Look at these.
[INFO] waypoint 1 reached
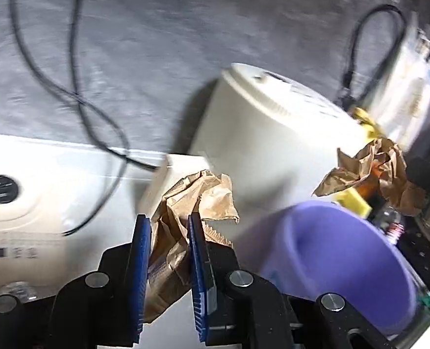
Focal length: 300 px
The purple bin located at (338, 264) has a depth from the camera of 0.398 metres.
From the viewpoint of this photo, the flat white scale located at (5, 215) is 0.315 metres away.
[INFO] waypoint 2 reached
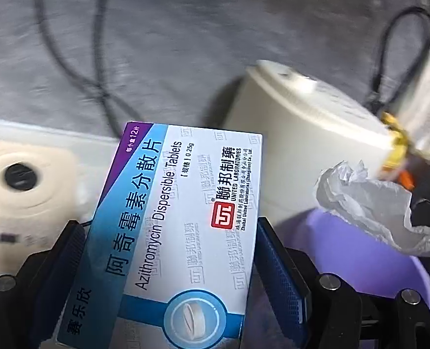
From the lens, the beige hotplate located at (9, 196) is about 0.325 metres away.
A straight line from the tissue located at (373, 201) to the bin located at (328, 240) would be 0.213 metres long.
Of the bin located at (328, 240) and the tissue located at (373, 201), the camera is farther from the bin.
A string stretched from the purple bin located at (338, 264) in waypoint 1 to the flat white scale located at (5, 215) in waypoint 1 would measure 0.458 metres.
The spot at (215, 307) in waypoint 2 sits 0.099 metres from the camera.
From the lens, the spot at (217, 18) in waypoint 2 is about 0.404 metres away.
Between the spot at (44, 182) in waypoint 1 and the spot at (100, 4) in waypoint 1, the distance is 0.270 metres.
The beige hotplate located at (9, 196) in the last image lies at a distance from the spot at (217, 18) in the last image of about 0.385 metres.
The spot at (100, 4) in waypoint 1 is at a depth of 0.338 metres.
